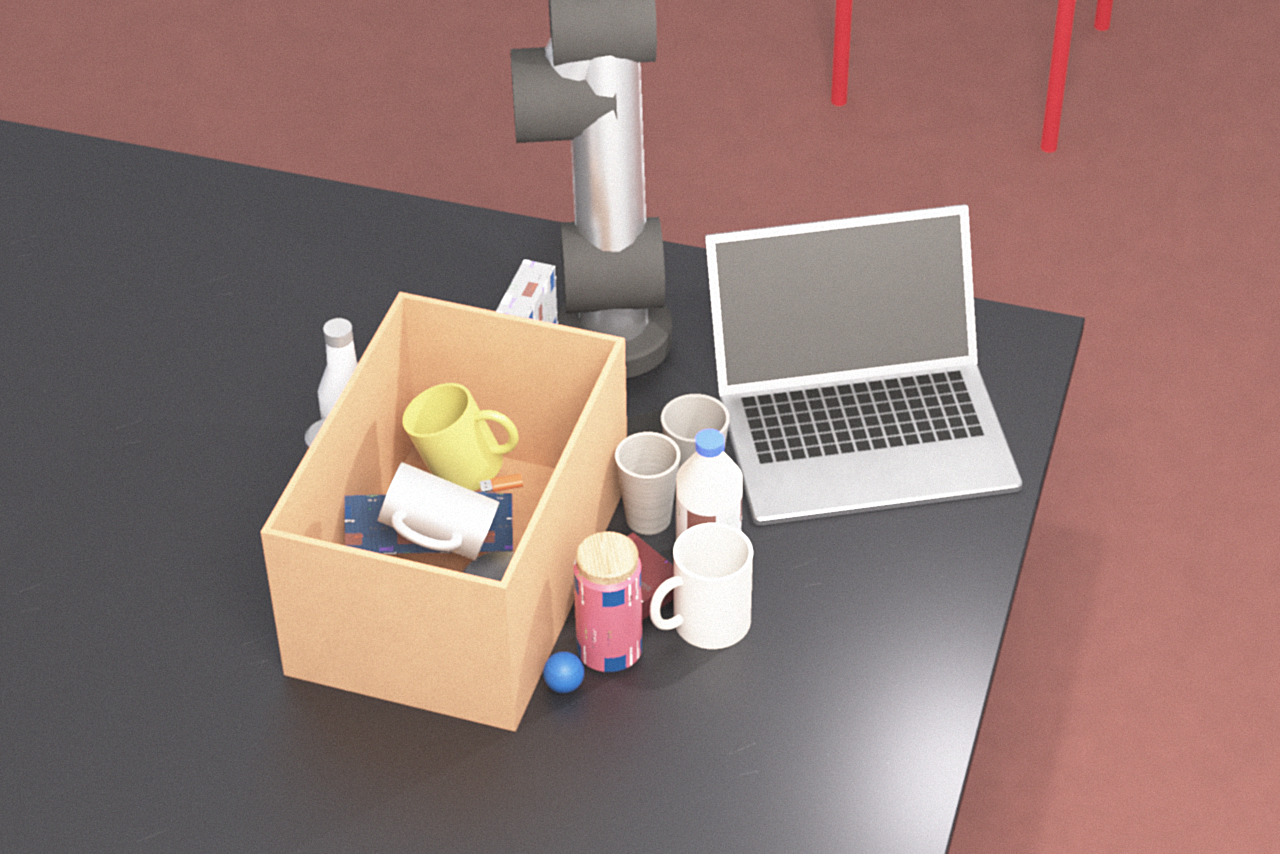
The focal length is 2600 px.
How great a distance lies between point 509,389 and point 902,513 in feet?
1.515

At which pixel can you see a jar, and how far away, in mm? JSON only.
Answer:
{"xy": [608, 602], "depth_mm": 2668}

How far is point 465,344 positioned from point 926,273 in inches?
22.02

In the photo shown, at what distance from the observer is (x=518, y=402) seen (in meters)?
2.910

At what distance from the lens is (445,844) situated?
2.592m

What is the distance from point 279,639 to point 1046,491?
5.059 ft

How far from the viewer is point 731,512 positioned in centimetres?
276.7

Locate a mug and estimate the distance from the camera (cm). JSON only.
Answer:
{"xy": [709, 586], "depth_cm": 270.5}

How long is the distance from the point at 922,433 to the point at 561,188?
1561 mm

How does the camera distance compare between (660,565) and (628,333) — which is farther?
(628,333)

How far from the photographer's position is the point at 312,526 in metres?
2.722

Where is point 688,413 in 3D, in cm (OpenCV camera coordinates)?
(5.5, -1.5, 292.3)

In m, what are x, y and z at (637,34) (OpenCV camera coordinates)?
(-0.003, -0.433, 2.866)

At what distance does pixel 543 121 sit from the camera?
2.914 m

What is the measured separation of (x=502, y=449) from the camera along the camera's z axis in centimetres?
281.0

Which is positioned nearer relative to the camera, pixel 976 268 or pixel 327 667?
pixel 327 667

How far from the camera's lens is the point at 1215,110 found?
4555 mm

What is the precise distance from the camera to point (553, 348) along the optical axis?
2.834 m

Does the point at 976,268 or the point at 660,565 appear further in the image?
the point at 976,268
